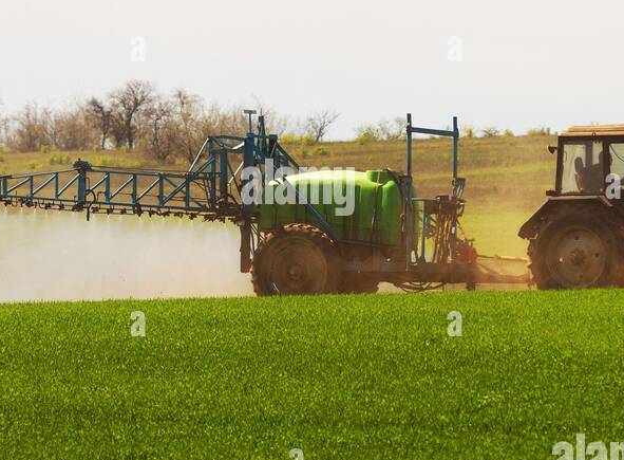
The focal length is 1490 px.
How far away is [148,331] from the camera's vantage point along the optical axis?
67.2ft

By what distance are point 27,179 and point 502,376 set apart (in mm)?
13451

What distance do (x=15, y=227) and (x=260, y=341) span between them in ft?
62.2

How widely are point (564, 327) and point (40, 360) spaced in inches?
277

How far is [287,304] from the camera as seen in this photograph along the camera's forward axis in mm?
23055

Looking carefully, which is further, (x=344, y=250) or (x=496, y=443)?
(x=344, y=250)

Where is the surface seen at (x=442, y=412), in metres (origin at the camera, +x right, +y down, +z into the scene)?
(1.41, 1.97, 16.05)

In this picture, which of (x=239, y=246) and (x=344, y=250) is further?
(x=239, y=246)

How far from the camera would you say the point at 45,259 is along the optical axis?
3513cm

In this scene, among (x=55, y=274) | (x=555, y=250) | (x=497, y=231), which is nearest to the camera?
(x=555, y=250)

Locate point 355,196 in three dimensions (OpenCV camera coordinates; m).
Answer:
(0.77, -0.60, 26.45)

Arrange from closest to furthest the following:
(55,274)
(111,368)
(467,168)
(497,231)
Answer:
(111,368), (55,274), (497,231), (467,168)

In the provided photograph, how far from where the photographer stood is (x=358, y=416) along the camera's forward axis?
16012 millimetres

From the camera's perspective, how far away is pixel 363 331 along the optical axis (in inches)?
795

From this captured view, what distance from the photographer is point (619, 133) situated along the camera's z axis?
25.5 m

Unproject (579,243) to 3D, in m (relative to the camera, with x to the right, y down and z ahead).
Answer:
(4.54, 0.23, 25.29)

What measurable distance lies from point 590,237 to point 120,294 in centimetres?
1076

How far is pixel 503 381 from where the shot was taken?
1736 cm

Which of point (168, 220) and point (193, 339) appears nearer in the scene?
point (193, 339)

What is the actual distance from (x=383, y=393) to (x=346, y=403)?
631 millimetres

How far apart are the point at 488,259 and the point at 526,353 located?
8866 mm

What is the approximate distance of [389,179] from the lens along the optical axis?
26769mm

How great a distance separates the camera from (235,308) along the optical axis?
74.0ft
